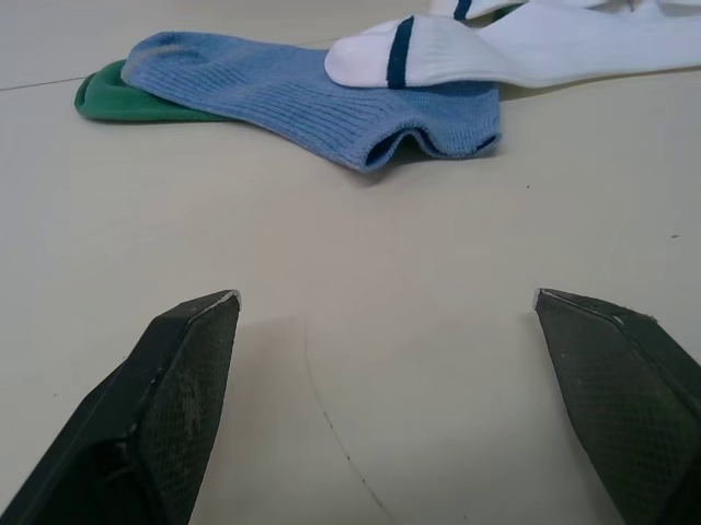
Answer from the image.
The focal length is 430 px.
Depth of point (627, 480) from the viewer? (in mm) About 68 mm.
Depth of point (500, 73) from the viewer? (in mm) About 189 mm.
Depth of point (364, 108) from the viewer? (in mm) About 180 mm.
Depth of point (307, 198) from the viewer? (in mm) About 155 mm.
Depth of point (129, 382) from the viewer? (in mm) About 61 mm.
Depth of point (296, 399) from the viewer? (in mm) About 100 mm.
